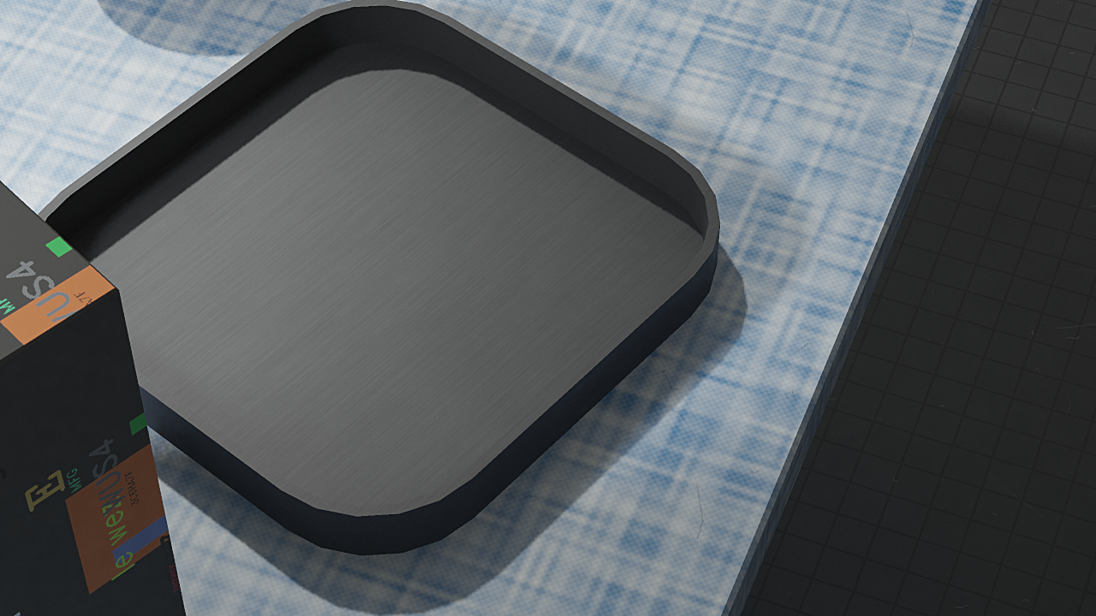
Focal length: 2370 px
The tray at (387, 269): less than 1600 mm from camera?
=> yes
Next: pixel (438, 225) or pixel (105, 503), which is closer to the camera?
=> Closer: pixel (105, 503)
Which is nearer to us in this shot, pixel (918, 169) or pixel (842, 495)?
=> Pixel (918, 169), by the look of it.
